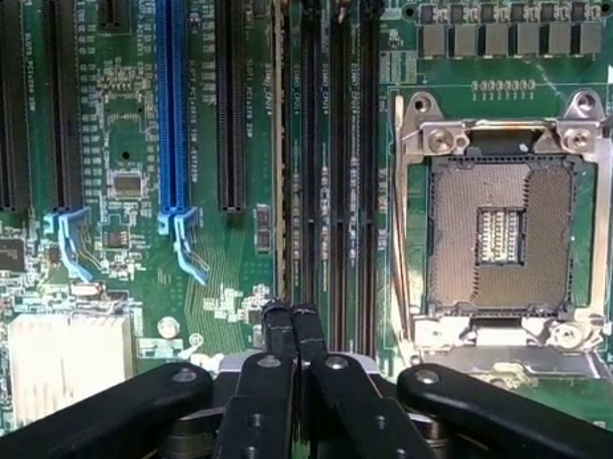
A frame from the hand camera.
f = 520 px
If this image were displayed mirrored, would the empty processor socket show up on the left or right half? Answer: left
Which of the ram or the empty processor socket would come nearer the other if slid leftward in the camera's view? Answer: the empty processor socket
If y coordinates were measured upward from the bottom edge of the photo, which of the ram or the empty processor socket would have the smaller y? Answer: the empty processor socket
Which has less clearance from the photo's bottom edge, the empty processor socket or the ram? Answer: the empty processor socket
